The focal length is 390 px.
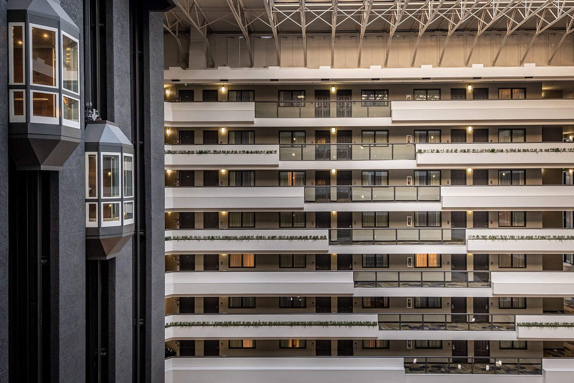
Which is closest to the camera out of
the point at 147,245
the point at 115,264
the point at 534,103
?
the point at 115,264

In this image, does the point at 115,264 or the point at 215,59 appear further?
the point at 215,59

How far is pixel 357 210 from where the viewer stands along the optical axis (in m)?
19.9

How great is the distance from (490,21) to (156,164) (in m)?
16.9

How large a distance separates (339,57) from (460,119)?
7234mm

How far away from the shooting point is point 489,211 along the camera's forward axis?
20.6 meters

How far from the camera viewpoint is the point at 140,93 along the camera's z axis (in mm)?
11667

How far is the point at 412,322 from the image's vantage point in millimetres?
19409

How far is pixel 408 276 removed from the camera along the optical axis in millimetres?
19782

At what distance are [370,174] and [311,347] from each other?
9.85 meters

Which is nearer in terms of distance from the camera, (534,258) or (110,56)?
(110,56)

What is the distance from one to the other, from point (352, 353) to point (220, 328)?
7.15 metres

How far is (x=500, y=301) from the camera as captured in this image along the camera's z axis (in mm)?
20237

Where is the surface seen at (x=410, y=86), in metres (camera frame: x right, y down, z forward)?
(6.87, -5.85, 21.27)

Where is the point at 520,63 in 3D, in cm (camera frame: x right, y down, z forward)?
(1255, -687, 2012)

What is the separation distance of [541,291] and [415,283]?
613cm

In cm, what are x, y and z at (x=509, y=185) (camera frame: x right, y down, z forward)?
(1168, -33, 1974)

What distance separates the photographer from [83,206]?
829 centimetres

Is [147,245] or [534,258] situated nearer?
[147,245]

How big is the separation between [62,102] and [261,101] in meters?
14.4

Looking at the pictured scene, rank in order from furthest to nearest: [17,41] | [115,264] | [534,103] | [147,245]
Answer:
1. [534,103]
2. [147,245]
3. [115,264]
4. [17,41]

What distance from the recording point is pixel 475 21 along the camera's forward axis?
20.1 m

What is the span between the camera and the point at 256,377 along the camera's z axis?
19183mm
